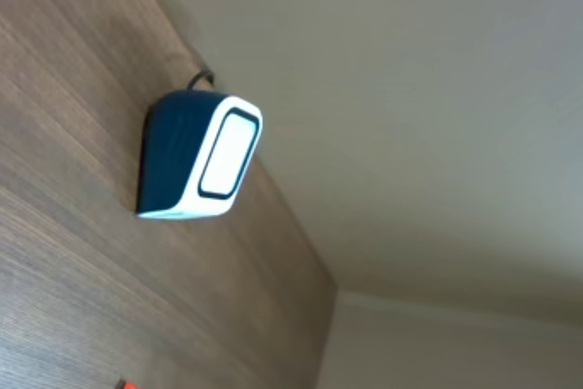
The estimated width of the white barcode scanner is 10.1 centimeters.
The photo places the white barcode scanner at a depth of 46.4 centimeters.
